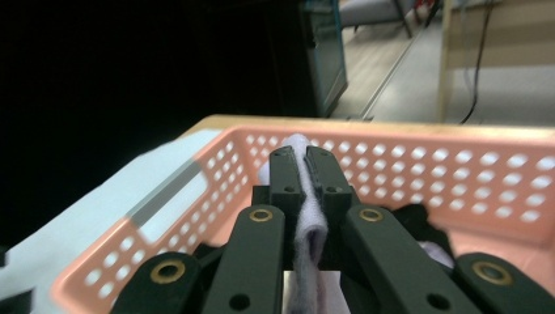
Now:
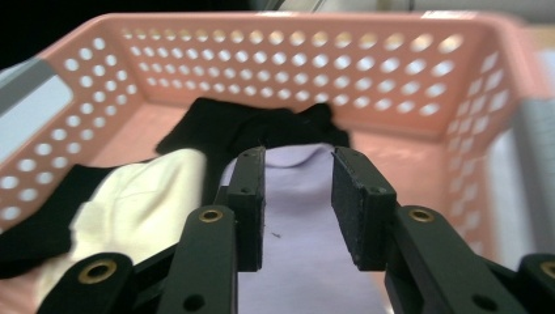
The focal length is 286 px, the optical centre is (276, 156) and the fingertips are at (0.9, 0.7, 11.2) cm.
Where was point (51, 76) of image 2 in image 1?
[198, 172]
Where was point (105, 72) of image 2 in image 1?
[229, 167]
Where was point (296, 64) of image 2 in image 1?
[395, 170]
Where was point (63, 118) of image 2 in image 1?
[200, 203]
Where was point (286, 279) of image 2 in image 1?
out of view
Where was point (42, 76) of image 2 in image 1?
[193, 172]
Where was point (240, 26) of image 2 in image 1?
[348, 139]
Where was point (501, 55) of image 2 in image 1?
out of view
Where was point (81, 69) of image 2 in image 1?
[216, 166]
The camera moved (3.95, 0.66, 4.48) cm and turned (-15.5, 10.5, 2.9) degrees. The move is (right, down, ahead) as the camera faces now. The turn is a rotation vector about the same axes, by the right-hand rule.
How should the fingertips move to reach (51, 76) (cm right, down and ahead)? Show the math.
Same point in image 1: (198, 172)
Lens distortion: small
Without the rotation = (198, 172) rotated by (15.5, -10.5, -2.9) degrees = (134, 98)
Shift in x = 134 - 51 = 83 px
Pixels from centre = 134 - 276 = -142 px
Depth = (focal length × move right - pixels from centre × move ahead) / shift = (286 × 3.95 - (-142) × 4.48) / 83 = (1129.7 - (-636.16)) / 83 = 1765.86 / 83 = 21.3 cm
Right of the camera ≈ -17.0 cm
Down from the camera ≈ -6.1 cm
From the fingertips = (right, down, depth) - fingertips = (-17.0, -6.1, 21.3) - (0.9, 0.7, 11.2) = (-17.9, -6.8, 10.1) cm
If I closed now, would that point be between the fingertips? no
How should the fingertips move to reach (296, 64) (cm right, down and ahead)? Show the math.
Same point in image 1: (395, 170)
Lens distortion: small
Without the rotation = (395, 170) rotated by (15.5, -10.5, -2.9) degrees = (338, 88)
Shift in x = 338 - 296 = 42 px
Pixels from centre = 338 - 276 = 62 px
Depth = (focal length × move right - pixels from centre × move ahead) / shift = (286 × 3.95 - 62 × 4.48) / 42 = (1129.7 - 277.76) / 42 = 851.94 / 42 = 20.3 cm
Right of the camera = (x - centre x) × depth / focal length = (296 - 276) × 20.3 / 286 = 1.4 cm
Down from the camera = (y - centre y) × depth / focal length = (64 - 156) × 20.3 / 286 = -6.5 cm
From the fingertips = (right, down, depth) - fingertips = (1.4, -6.5, 20.3) - (0.9, 0.7, 11.2) = (0.5, -7.2, 9.1) cm
If I closed now, would that point be between the fingertips? no
